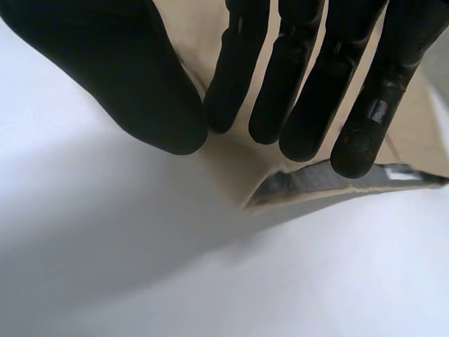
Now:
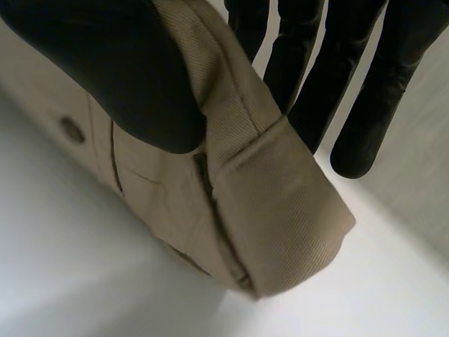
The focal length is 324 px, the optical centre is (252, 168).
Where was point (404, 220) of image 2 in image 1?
out of view
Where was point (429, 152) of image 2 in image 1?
out of view
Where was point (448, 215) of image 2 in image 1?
out of view
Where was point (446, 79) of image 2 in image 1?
out of view
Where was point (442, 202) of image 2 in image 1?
out of view
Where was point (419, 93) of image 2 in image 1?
out of view
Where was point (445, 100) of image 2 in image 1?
out of view
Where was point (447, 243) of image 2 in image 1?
out of view
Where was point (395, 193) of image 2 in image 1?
out of view
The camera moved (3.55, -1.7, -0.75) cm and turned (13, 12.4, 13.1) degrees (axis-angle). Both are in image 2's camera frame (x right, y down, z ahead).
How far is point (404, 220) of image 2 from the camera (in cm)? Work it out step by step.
Match in image 1: out of view, so can't triangulate
Estimated depth ≈ 64.6 cm
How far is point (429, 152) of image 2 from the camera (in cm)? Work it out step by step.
Match in image 1: out of view, so can't triangulate
Estimated depth ≈ 60.7 cm
